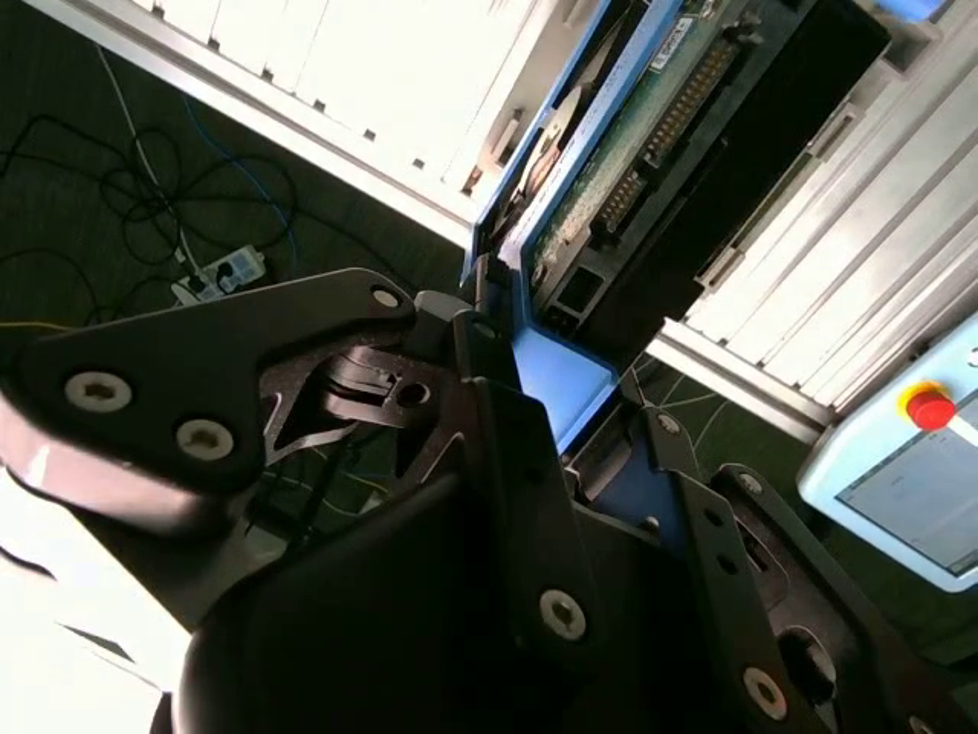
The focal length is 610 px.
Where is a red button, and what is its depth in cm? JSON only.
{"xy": [932, 412], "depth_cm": 44.9}
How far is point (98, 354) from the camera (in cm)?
7.1
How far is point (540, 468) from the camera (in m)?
0.09
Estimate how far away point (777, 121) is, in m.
0.11
